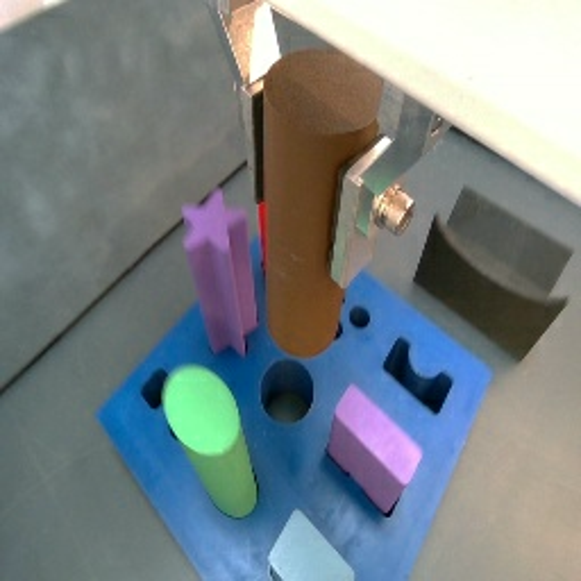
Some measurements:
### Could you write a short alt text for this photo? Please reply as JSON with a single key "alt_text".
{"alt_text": "A robot gripper holds a brown cylinder above a blue board with shaped holes and colourful pegs."}

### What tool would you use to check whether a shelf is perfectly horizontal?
A spirit level

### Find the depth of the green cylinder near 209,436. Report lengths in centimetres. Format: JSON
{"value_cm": 16.6}

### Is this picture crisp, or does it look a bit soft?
It looks a bit soft and grainy, without much fine detail.

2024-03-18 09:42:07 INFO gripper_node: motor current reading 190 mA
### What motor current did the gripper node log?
The gripper node logged a motor current of 190 mA.

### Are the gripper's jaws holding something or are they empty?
They are holding something, with a piece held between the two jaws.

